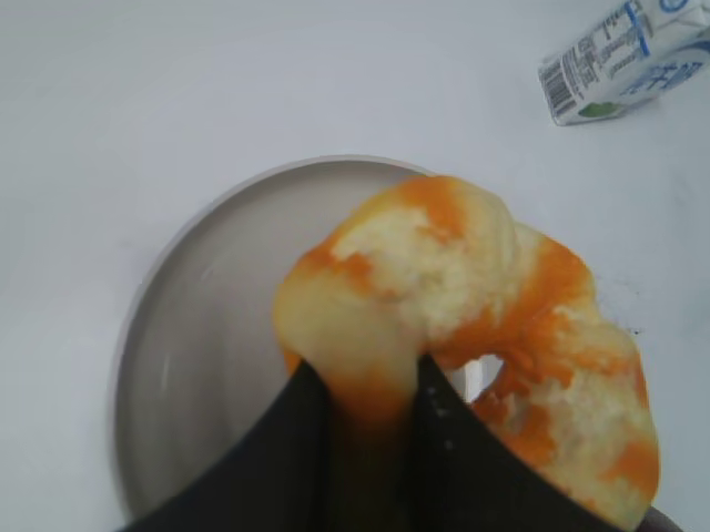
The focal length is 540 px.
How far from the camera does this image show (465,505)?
67 mm

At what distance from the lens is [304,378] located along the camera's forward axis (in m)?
0.102

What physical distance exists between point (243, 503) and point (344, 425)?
0.126 feet

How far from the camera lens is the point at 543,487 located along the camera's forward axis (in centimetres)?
7.1

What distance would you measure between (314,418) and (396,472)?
29 mm

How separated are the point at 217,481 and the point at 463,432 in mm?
37

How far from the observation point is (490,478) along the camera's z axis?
7.3cm

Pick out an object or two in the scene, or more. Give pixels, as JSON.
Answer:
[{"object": "croissant", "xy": [467, 287]}, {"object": "plate", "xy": [201, 334]}]

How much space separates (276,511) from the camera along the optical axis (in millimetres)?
65

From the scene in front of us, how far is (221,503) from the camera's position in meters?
0.067

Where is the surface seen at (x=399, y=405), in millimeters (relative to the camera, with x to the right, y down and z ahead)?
(7, 28, 98)

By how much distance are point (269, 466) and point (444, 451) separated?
0.025 metres

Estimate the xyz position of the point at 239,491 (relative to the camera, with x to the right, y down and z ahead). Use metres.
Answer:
(-0.015, 0.031, 0.070)

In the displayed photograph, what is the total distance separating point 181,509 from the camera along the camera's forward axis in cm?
6.5

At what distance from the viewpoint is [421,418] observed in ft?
0.300
